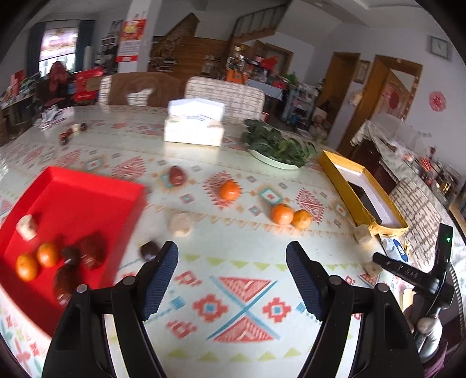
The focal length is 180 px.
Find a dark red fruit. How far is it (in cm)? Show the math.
Position in the image: (176, 175)
Edges: (174, 165), (179, 186)
Size in the image = sqrt((179 - 174)**2 + (186 - 165)**2) = 22 px
Physical size ~ 3.6 cm
Depth = focal length * physical size / size in the image = 180 * 3.6 / 22 = 29.5 cm
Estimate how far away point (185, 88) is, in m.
0.773
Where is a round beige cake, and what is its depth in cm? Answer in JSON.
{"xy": [180, 223], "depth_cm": 22.3}
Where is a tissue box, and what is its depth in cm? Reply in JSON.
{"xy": [193, 124], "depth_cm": 38.9}
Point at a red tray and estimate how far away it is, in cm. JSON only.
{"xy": [88, 185], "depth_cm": 22.8}
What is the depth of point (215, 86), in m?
0.784
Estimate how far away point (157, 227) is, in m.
0.230
